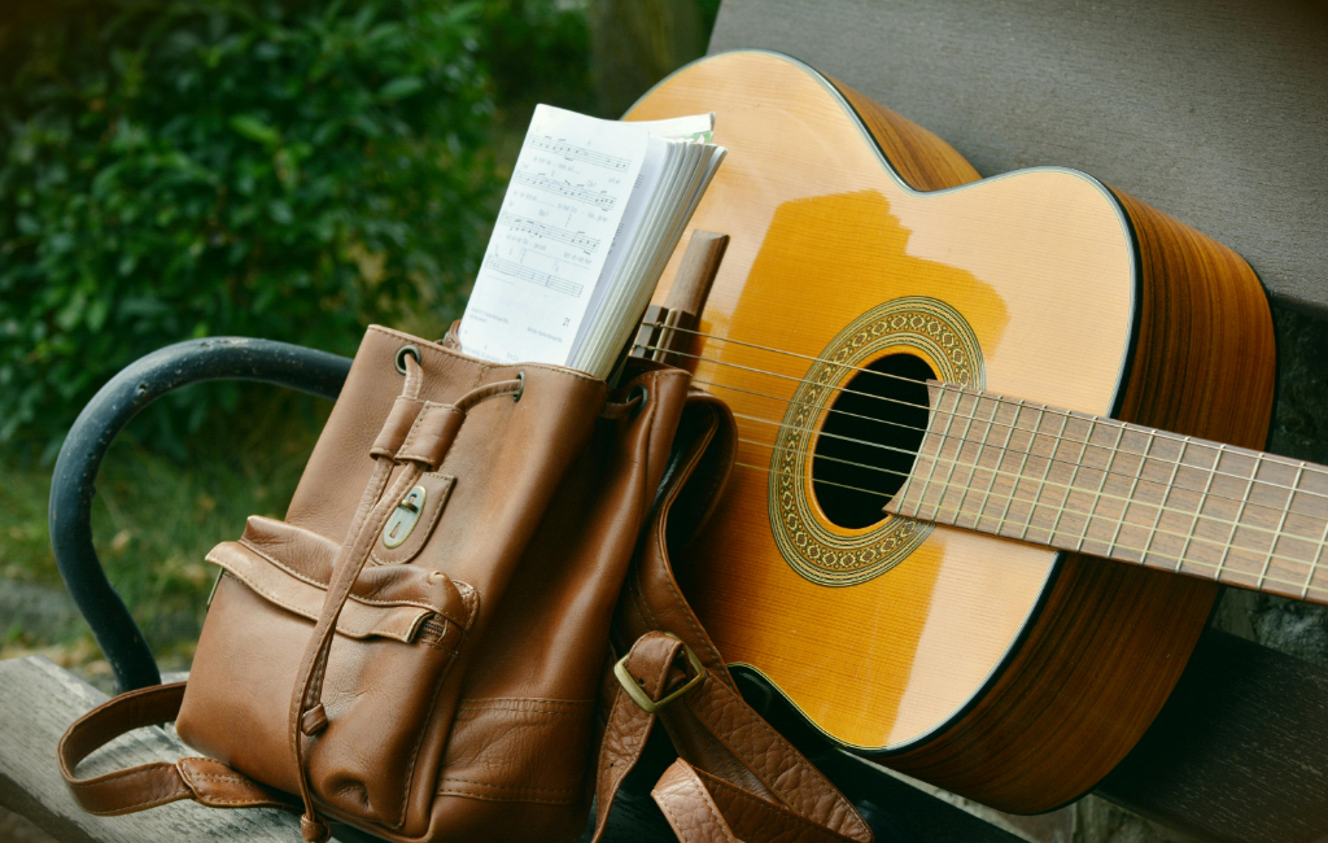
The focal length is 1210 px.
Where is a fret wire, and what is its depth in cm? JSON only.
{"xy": [997, 462], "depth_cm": 54.5}
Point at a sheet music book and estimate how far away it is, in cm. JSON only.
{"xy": [585, 235], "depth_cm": 59.2}
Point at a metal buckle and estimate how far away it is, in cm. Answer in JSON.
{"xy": [641, 691], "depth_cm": 53.8}
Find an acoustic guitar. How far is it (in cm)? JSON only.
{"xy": [973, 439], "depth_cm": 55.5}
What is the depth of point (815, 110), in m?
0.690
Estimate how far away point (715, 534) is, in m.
0.642
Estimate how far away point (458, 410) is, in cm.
58.0
